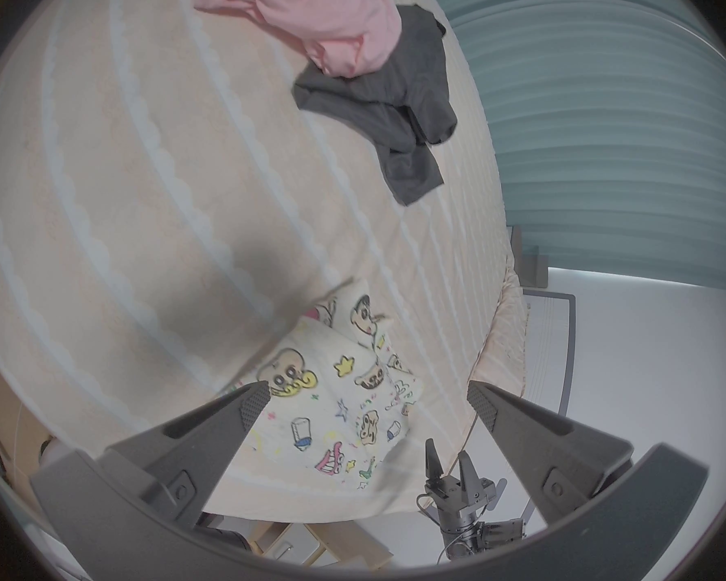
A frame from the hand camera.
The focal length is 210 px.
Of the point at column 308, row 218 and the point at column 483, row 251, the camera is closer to the point at column 308, row 218.
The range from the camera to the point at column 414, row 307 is 361 millimetres.
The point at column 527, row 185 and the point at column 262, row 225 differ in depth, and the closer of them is the point at column 262, row 225.
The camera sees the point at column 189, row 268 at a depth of 135 millimetres.
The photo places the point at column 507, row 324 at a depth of 838 millimetres.
